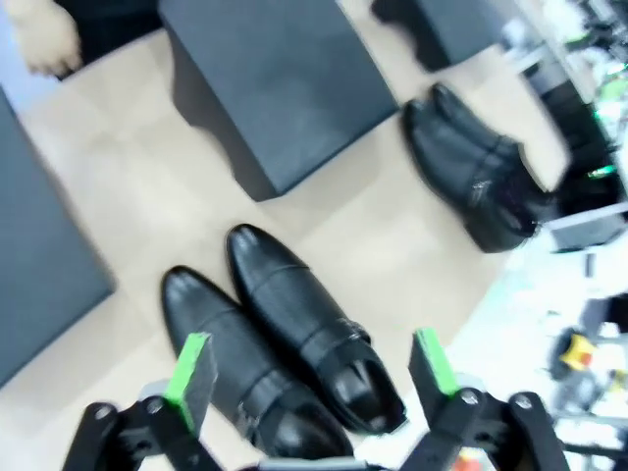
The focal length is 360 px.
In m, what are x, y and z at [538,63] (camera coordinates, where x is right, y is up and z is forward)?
(1.114, 0.881, 1.356)

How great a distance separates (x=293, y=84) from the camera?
349mm

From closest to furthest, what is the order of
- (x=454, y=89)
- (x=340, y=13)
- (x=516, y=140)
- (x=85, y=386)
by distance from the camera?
(x=85, y=386)
(x=340, y=13)
(x=516, y=140)
(x=454, y=89)

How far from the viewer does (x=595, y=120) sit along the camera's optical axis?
119.6cm

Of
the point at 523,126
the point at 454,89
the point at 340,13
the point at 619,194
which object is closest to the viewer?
the point at 340,13

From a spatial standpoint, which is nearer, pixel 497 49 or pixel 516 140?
pixel 516 140

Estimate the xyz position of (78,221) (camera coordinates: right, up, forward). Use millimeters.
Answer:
(-251, 21, 322)

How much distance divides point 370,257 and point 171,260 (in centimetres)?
23.8

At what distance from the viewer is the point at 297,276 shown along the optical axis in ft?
1.172

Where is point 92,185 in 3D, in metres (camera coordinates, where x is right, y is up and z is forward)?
(-0.241, 0.060, 0.334)

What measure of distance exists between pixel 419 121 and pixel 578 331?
769 mm

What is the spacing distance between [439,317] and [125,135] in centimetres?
46.6

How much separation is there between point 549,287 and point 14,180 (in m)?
0.944

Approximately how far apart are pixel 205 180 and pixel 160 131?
0.081 m

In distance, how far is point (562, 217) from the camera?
170.5cm

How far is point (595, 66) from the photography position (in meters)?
1.371

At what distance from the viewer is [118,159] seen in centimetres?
35.0

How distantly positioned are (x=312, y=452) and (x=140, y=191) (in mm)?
312

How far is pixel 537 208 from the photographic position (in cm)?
47.0

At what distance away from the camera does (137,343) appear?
324 mm

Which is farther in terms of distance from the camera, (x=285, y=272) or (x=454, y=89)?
(x=454, y=89)

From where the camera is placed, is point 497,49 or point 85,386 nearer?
point 85,386

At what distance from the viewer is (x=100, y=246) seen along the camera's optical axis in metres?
0.327
